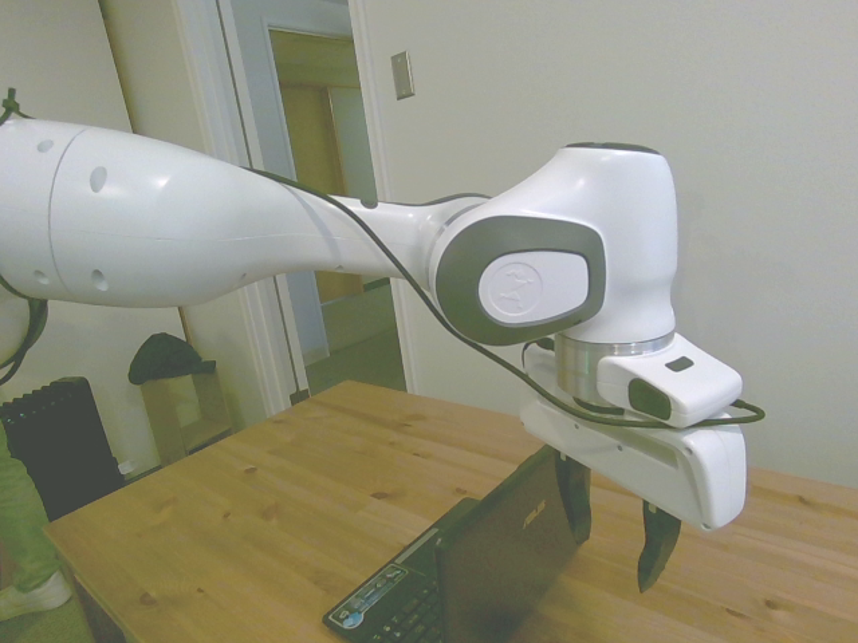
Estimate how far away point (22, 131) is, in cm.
28.5
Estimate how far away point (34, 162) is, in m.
0.277
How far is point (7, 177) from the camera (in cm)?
27.3
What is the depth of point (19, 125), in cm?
29.0
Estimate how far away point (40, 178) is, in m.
0.275
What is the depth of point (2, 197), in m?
0.273
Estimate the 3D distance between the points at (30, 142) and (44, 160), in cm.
1.5
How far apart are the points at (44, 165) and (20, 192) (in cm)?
1.8
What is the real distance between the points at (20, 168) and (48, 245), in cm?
4.1
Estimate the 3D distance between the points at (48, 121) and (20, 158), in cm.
3.6
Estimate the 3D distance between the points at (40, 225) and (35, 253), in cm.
1.7
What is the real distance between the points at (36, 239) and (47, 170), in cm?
3.7
